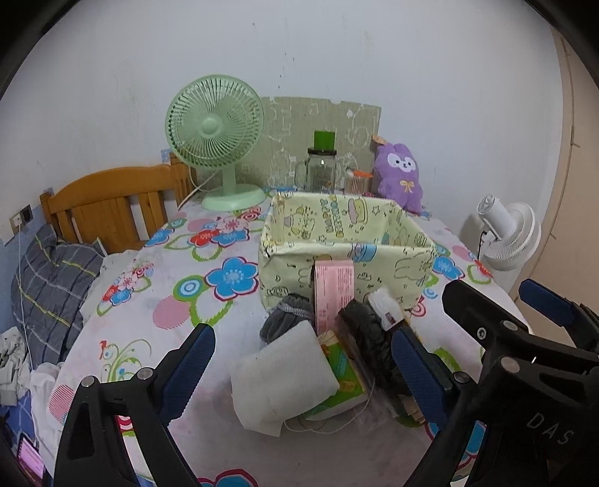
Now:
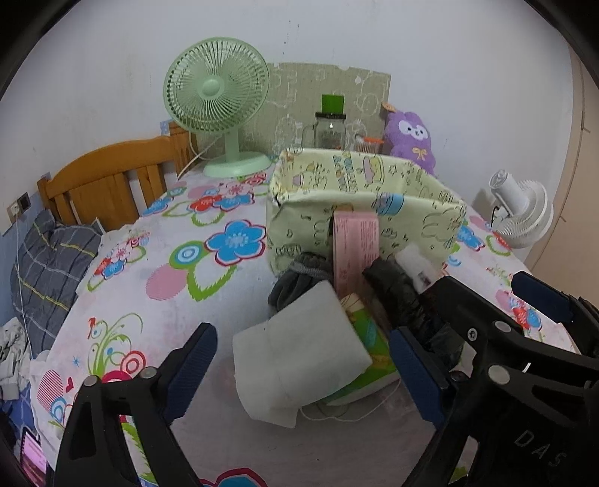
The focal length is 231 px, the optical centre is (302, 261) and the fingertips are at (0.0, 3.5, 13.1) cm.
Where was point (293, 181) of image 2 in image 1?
[284, 222]
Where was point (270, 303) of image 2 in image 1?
[261, 336]
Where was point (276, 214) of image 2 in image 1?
[266, 262]
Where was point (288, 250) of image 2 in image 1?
[276, 291]
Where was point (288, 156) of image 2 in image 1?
[279, 200]
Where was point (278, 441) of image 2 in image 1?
[266, 448]
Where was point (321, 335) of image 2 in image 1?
[300, 365]
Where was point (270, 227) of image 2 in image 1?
[261, 273]
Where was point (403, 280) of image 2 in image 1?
[371, 320]
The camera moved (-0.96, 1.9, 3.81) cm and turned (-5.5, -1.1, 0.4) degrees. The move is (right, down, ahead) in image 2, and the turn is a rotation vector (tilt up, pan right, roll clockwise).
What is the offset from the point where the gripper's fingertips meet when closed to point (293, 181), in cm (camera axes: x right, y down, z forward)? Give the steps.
In image 1: (284, 222)
Lens distortion: too large to triangulate
Depth ≈ 31.7 cm
Right of the camera ≈ -1.2 cm
Down from the camera ≈ -11.5 cm
From the fingertips = (right, down, depth) − fingertips = (-1.2, -11.5, 31.7) − (0.0, 3.5, 13.1) = (-1.2, -15.0, 18.6) cm
Is that point where the fingertips would close? no
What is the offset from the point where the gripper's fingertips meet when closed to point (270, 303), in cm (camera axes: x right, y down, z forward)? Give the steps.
In image 1: (261, 336)
Lens distortion: small
Without the rotation = (261, 336) rotated by (5.5, 1.1, -0.4) degrees = (267, 312)
Parallax in y = 312 − 303 = 9 px, too small to triangulate
Depth ≈ 19.9 cm
Right of the camera = (x − centre x) × depth ÷ focal length = (270 − 302) × 19.9 ÷ 231 = -2.8 cm
Down from the camera = (y − centre y) × depth ÷ focal length = (303 − 261) × 19.9 ÷ 231 = 3.6 cm
From the fingertips = (right, down, depth) − fingertips = (-2.8, 3.6, 19.9) − (0.0, 3.5, 13.1) = (-2.8, 0.1, 6.8) cm
Is that point where the fingertips would close? no
